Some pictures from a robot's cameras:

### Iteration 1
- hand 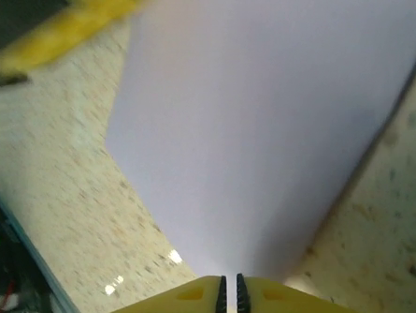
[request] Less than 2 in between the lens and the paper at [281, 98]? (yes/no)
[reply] no
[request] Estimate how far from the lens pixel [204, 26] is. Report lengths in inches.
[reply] I'd say 4.2 in.

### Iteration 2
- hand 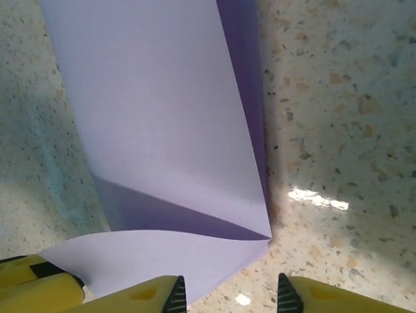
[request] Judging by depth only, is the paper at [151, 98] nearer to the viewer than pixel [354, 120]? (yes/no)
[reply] no
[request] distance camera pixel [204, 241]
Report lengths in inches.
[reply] The depth is 5.4 in.
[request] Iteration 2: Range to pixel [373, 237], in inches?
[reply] Maybe 3.7 in.
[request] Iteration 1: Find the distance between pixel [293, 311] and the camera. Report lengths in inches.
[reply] Looks like 2.7 in.
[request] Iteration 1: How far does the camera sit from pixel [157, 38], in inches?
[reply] About 4.9 in from the camera.
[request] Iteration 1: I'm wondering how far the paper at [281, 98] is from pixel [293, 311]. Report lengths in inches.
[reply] About 1.9 in apart.
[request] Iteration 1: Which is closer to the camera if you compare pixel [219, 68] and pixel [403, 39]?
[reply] Going with pixel [403, 39].
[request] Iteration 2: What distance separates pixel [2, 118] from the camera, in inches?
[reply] The camera is 9.9 in from pixel [2, 118].
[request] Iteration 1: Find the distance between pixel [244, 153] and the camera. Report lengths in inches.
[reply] Maybe 4.1 in.
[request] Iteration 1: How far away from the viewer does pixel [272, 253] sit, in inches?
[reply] Pixel [272, 253] sits about 4.1 in away.
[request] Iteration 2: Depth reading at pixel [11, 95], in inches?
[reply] 8.9 in from the camera.
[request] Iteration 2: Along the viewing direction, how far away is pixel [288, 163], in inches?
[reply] Looks like 4.1 in.
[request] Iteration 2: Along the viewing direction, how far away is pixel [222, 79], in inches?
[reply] Its depth is about 4.3 in.
